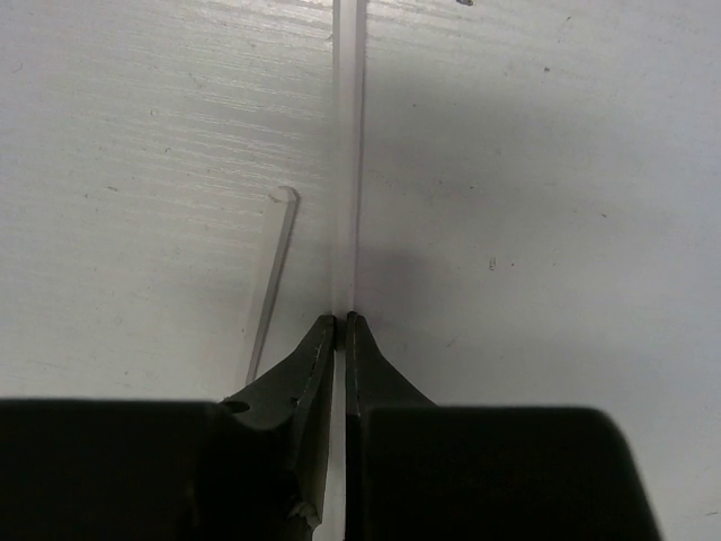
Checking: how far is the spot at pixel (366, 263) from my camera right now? 14.0 cm
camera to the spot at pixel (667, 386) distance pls 16.0 cm
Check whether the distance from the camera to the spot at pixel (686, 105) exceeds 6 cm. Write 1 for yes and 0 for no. 1
